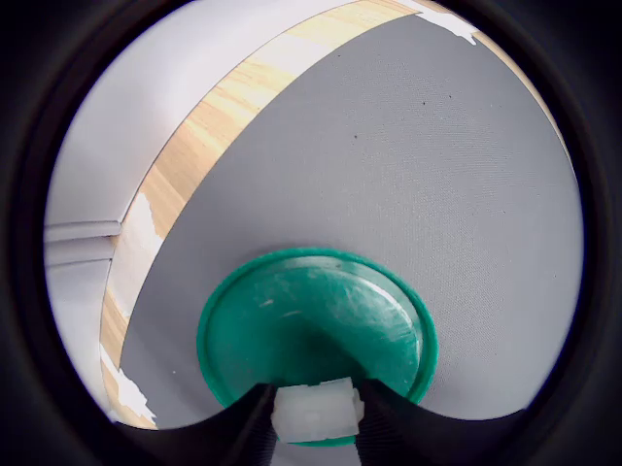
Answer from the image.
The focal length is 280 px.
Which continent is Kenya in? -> Kenya is in Africa.
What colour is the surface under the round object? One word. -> Grey
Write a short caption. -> A wrist camera looks down at a round green object on a flat surface with wood-patterned edging.
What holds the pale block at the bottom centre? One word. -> Gripper
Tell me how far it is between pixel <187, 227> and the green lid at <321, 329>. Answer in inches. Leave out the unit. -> 2.5
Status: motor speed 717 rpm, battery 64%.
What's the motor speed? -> 717 rpm
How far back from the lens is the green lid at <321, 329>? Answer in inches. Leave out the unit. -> 3.4
